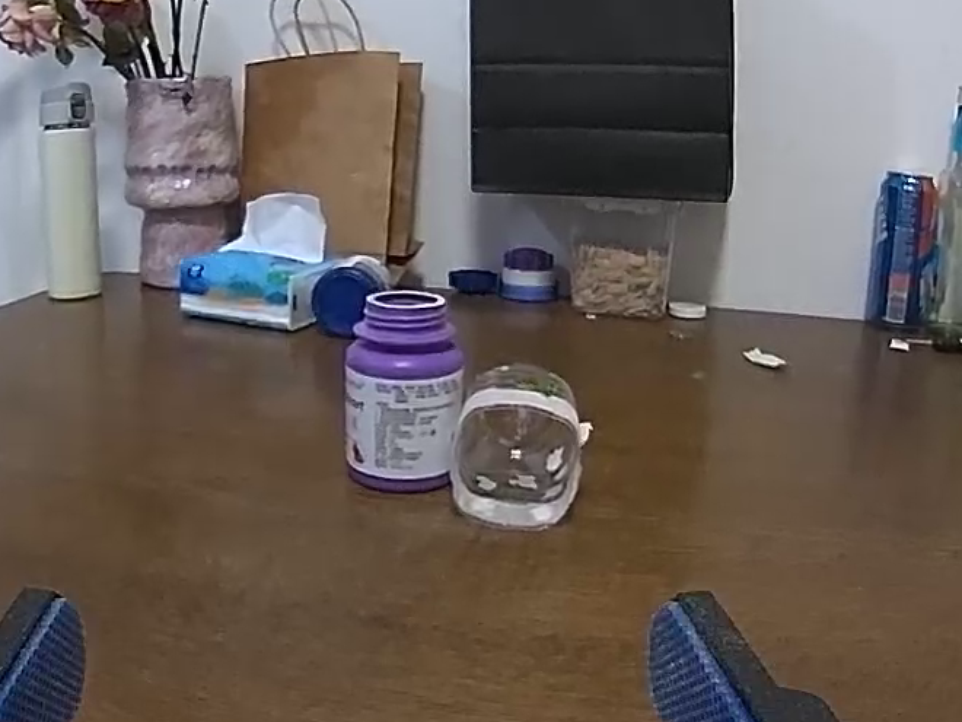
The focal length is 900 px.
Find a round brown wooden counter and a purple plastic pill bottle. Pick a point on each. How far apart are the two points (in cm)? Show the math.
Round brown wooden counter: at (575, 678), depth ≈ 31.2 cm
Purple plastic pill bottle: at (403, 394), depth ≈ 46.1 cm
Difference in the image plane ≈ 11.6 cm
Depth difference = 46.1 − 31.2 = 14.9 cm
Straight-line distance = √(difference in the image plane² + depth difference²) = √(11.6² + 14.9²) = 18.9 cm
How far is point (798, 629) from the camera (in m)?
0.334
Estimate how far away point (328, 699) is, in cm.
30.5
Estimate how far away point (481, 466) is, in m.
0.438
